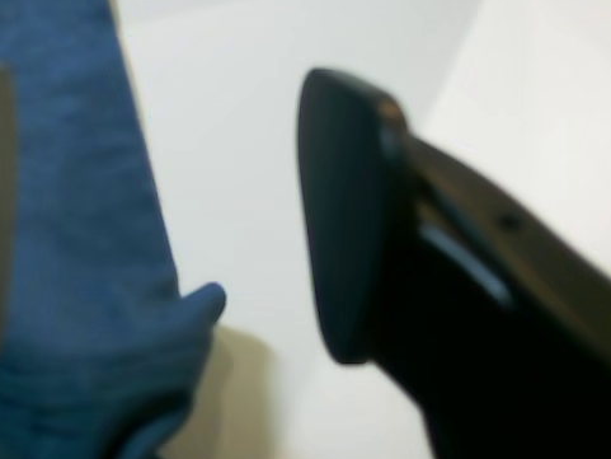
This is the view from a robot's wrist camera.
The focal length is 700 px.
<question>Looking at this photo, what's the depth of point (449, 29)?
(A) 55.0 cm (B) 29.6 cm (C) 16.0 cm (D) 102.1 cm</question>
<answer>(B)</answer>
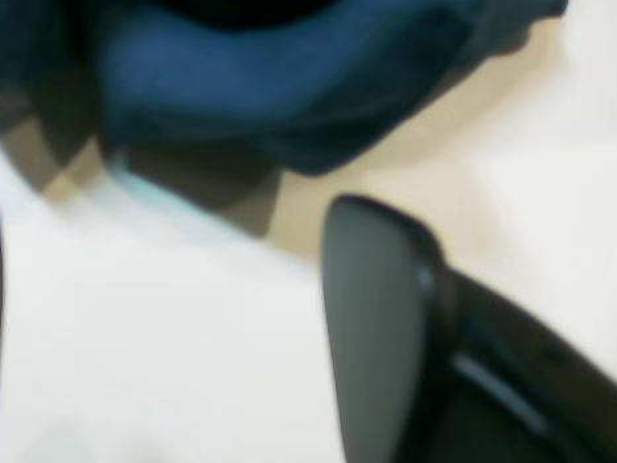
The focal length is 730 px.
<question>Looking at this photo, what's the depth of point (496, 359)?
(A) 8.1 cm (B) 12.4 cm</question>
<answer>(A)</answer>
